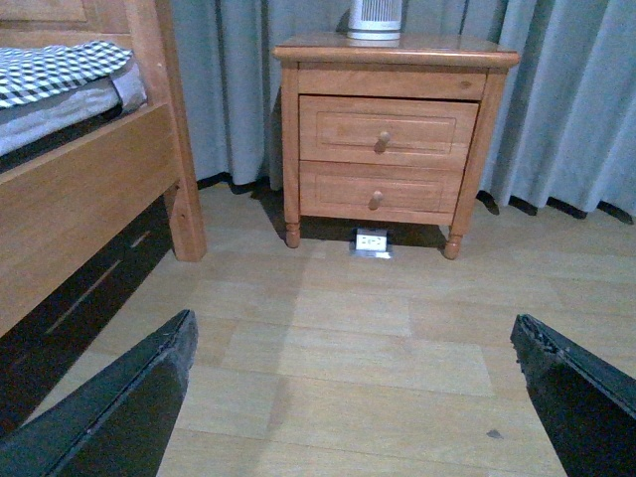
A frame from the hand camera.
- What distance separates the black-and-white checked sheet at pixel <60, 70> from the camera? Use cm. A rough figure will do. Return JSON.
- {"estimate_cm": 58}
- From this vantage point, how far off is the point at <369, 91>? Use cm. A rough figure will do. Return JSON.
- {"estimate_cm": 82}
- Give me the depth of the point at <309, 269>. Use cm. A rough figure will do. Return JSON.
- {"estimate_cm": 98}
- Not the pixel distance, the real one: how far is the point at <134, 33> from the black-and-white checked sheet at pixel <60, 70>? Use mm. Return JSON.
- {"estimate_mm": 175}
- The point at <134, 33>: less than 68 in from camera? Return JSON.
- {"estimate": true}
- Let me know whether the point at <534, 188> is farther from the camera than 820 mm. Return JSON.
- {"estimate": true}
